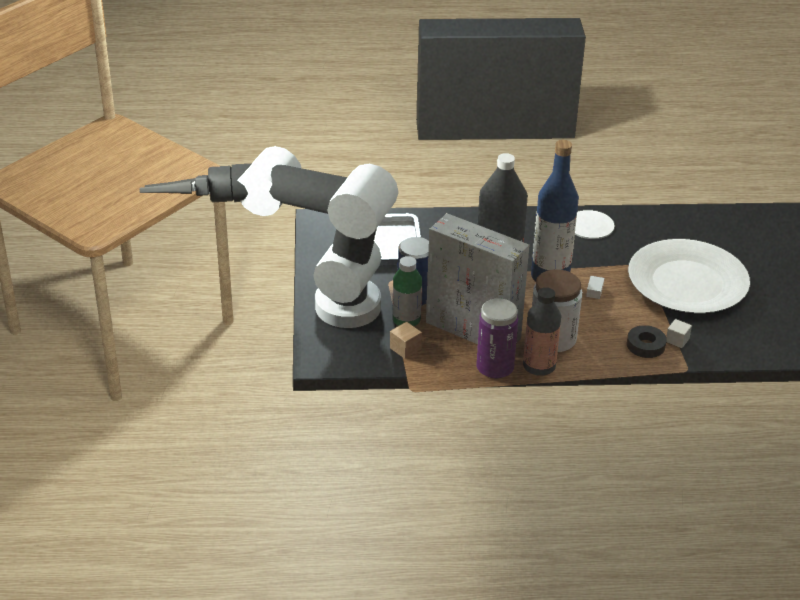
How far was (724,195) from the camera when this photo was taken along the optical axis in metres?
4.223

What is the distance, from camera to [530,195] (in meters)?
4.206

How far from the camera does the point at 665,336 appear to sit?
2.664m

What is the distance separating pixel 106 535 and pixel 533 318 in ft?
3.847

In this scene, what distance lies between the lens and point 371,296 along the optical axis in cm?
271.7

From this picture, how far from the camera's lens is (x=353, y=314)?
267.7 centimetres

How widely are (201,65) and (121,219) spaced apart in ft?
5.207

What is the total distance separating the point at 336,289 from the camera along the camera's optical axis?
104.51 inches

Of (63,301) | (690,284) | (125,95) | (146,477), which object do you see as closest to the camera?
(690,284)

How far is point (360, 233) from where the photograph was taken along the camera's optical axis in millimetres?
2554

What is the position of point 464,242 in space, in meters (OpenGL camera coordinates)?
(0.113, 0.101, -2.549)

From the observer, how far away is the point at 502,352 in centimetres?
255.0

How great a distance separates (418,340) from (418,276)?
0.387 feet

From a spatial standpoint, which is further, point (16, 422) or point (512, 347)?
point (16, 422)

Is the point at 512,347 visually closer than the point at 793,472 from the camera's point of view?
Yes

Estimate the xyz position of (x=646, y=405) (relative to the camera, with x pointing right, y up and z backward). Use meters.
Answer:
(0.596, -0.255, -3.512)

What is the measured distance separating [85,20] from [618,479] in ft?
5.401
